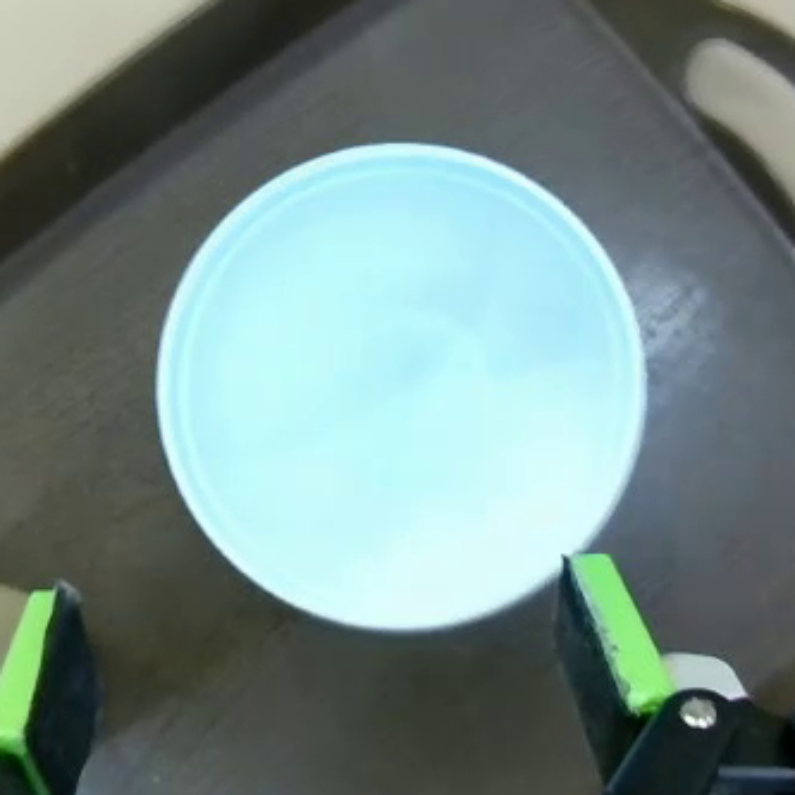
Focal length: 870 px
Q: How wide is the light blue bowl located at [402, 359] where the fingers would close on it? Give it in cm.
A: 11.3
